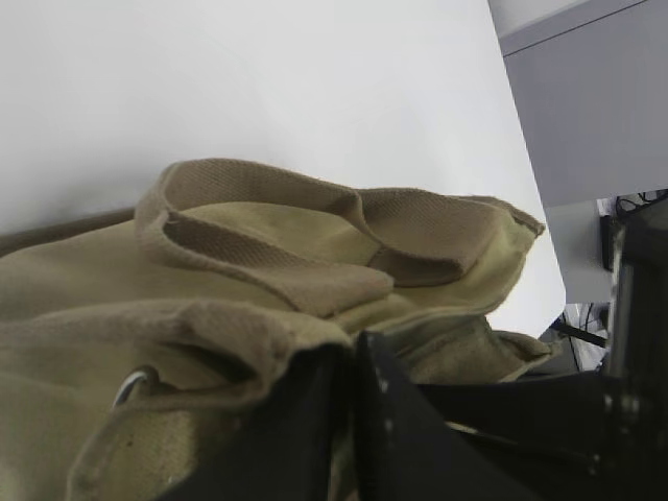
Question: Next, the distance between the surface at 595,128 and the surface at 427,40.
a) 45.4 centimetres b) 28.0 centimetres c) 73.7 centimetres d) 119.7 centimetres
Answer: a

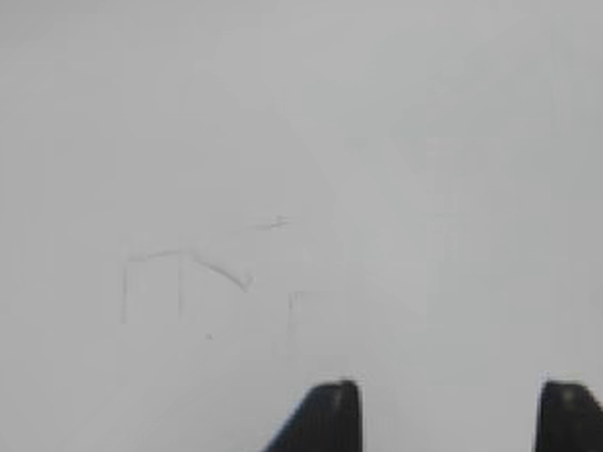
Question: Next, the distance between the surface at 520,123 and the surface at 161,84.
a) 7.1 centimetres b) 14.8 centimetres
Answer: b

